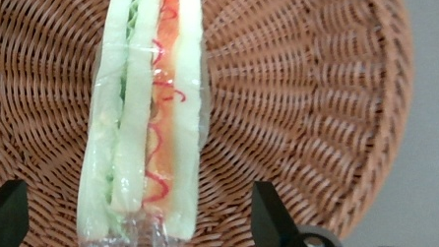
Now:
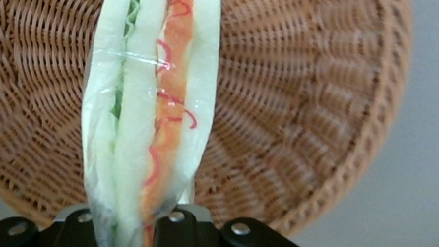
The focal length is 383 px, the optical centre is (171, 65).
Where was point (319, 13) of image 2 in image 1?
[317, 45]
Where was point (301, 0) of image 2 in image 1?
[299, 32]
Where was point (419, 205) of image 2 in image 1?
[414, 240]
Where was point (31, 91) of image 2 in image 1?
[14, 124]
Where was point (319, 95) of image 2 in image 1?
[318, 128]
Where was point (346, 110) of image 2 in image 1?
[348, 143]
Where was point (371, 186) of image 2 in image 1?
[367, 222]
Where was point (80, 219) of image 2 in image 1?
on the gripper
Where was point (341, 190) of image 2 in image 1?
[345, 226]
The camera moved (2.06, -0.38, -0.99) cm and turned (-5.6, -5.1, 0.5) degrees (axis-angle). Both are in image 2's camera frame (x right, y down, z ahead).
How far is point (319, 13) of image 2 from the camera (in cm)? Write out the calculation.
In image 1: (317, 45)
Lens distortion: small
With the camera's turn undone = (317, 45) rotated by (5.6, 5.1, -0.5) degrees = (359, 4)
Disparity in x = 359 - 319 = 40 px
Pixels from centre = 359 - 171 = 188 px
Depth = (focal length · move right - pixels from centre · move ahead) / disparity = (383 · 2.06 - 188 · (-0.99)) / 40 = (788.98 - (-186.12)) / 40 = 975.1 / 40 = 24.4 cm
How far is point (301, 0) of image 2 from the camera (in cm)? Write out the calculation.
In image 1: (299, 32)
Lens distortion: small
With the camera's turn undone = (299, 32) rotated by (5.6, 5.1, -0.5) degrees = (340, -9)
Disparity in x = 340 - 301 = 39 px
Pixels from centre = 340 - 171 = 169 px
Depth = (focal length · move right - pixels from centre · move ahead) / disparity = (383 · 2.06 - 169 · (-0.99)) / 39 = (788.98 - (-167.31)) / 39 = 956.29 / 39 = 24.5 cm
